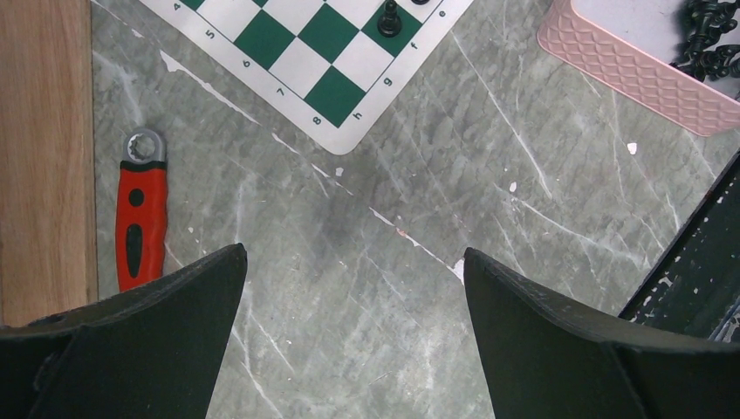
The point at x=73, y=397 — depth, in cm? Round it.
6
If I'm looking through this camera, how far away is the point at x=404, y=62, in cm? Round it.
31
what is distance between the point at x=478, y=144 and the point at x=547, y=362
Use cm. Round it.
25
